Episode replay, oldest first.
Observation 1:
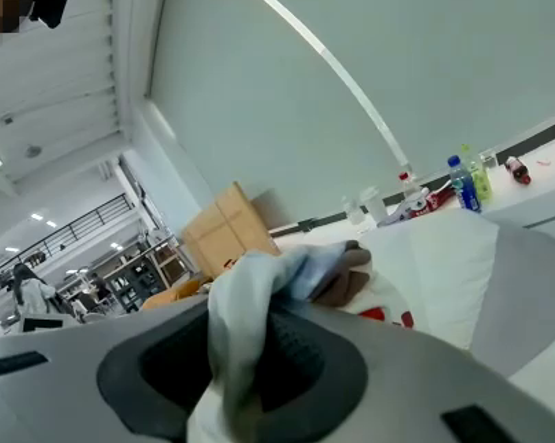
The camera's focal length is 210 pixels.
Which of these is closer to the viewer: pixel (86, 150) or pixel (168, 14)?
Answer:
pixel (168, 14)
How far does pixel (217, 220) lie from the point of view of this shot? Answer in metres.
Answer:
around 1.94 m
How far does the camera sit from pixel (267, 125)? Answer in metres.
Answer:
around 1.25 m
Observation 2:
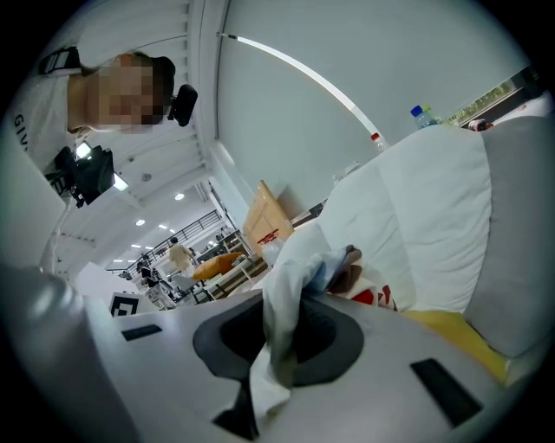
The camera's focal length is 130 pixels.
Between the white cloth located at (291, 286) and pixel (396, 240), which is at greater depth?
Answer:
pixel (396, 240)
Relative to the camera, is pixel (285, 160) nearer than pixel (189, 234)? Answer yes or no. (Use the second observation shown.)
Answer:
yes
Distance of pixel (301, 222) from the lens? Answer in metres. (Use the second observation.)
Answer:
around 1.63 m
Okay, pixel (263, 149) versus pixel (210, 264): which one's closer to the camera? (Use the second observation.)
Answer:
pixel (210, 264)
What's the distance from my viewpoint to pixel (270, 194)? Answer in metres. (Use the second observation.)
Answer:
around 1.30 m
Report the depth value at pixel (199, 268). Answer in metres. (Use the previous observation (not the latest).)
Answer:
around 3.33 m
